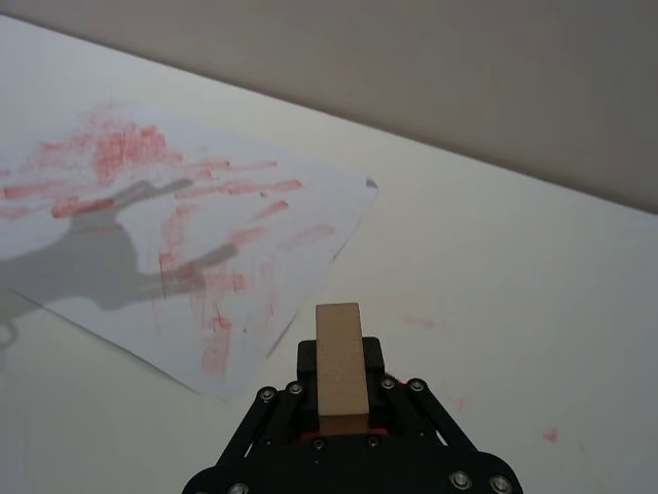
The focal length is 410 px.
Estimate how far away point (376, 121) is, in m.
0.396
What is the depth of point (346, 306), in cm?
16.9
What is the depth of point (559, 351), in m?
0.236
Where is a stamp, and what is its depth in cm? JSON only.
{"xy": [338, 333], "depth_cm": 16.0}
